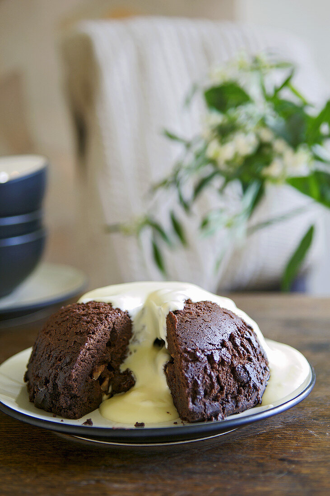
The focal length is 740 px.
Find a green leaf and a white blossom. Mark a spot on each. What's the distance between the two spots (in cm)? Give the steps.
Green leaf: at (296, 260), depth ≈ 68.0 cm
White blossom: at (298, 162), depth ≈ 64.7 cm
Offset in the image plane ≈ 8.7 cm
Depth offset = 68.0 − 64.7 = 3.3 cm
Total distance = √(offset in the image plane² + depth offset²) = √(8.7² + 3.3²) = 9.3 cm
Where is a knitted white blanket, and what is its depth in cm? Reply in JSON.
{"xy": [138, 152], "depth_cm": 124.2}
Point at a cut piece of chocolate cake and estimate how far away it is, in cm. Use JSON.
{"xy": [213, 362], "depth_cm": 49.9}
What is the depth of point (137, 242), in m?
1.21
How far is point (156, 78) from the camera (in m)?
1.24
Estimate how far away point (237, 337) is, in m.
0.52
